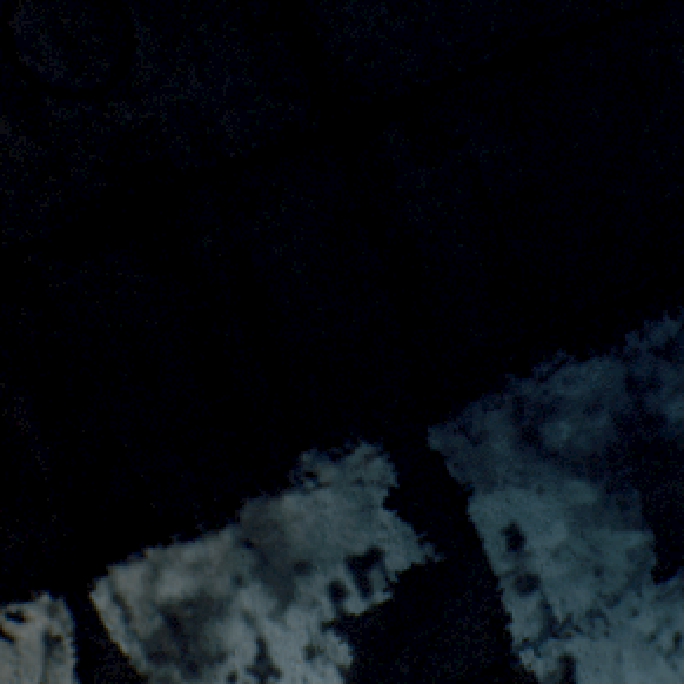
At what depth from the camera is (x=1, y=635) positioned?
0.87 meters

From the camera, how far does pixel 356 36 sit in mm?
769

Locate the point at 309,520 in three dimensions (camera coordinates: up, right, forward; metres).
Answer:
(-0.19, -0.03, 0.88)

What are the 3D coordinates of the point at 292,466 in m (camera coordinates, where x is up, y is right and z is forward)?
(-0.13, -0.05, 0.87)

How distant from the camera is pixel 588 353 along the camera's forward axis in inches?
35.0

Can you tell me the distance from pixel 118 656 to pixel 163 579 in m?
0.09

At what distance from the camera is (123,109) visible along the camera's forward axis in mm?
757

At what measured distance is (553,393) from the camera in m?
0.89

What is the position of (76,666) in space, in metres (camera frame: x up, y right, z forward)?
(-0.33, -0.27, 0.88)

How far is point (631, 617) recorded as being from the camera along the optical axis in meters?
0.95

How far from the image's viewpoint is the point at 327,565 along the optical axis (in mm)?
894

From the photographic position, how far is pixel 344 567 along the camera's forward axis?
90 centimetres

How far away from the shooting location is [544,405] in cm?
89
